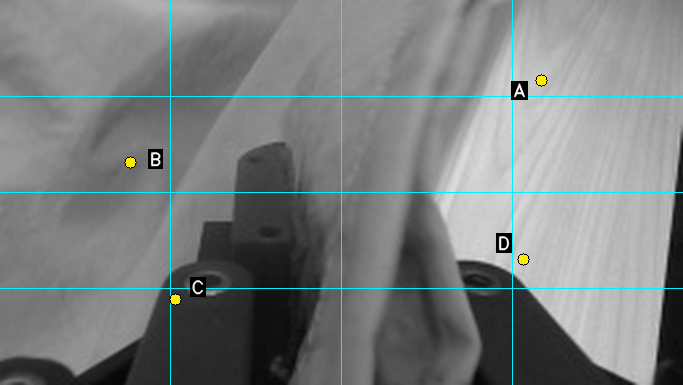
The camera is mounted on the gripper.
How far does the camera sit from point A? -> From the lens, point A is about 26.0 cm away.
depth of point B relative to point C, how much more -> Depth-wise, point B exceeds point C by 7.8 cm.
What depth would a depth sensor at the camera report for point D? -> In camera coordinates, point D has a depth of 20.8 cm.
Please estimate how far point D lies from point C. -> From point D to point C it is 16.3 cm.
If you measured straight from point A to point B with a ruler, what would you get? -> The real-world distance between point A and point B is approximately 18.7 cm.
